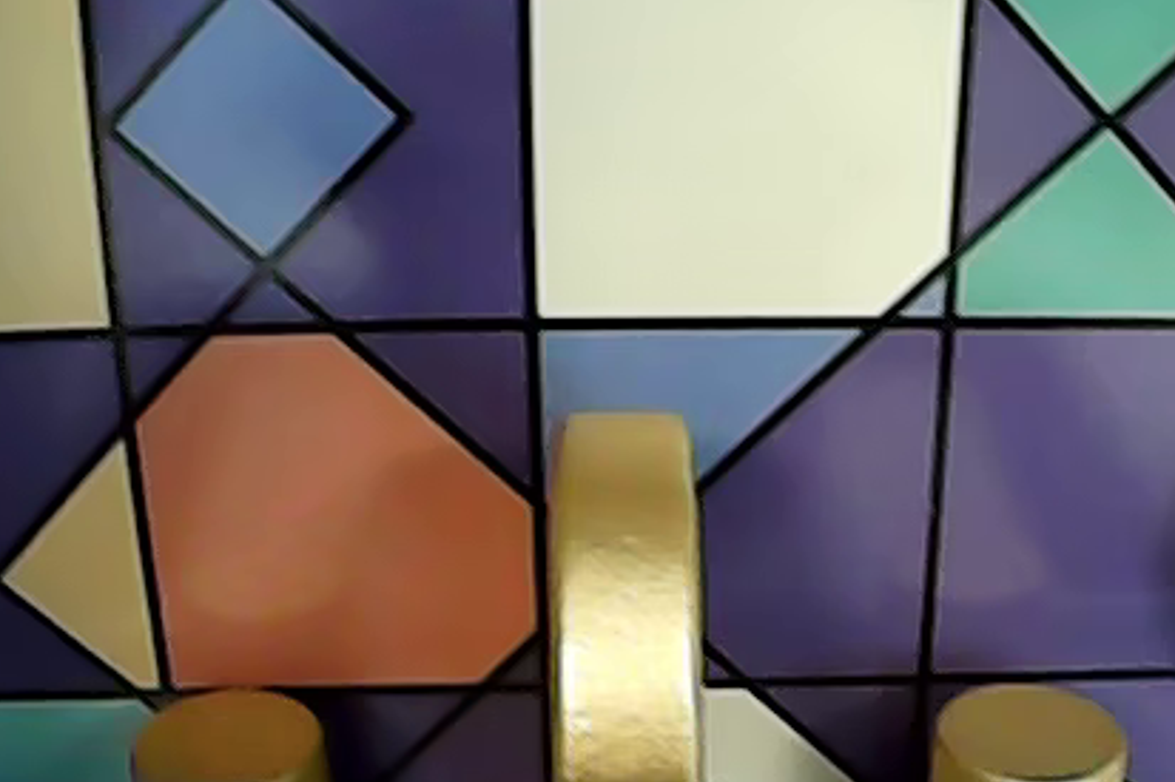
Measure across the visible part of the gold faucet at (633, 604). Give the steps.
True size ≈ 1.6 cm
Edge pixels: (550, 604), (701, 604)
Size in pixels = 701 − 550 = 151 px
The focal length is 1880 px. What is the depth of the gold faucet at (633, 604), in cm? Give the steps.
Depth = focal length × true size ÷ size in pixels = 1880 × 1.6 ÷ 151 = 19.9 cm
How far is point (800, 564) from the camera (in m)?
0.270
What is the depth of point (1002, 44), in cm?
23.5
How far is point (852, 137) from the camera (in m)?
0.240
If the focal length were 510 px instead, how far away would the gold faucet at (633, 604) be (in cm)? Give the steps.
Depth = focal length × true size ÷ size in pixels = 510 × 1.6 ÷ 151 = 5.4 cm
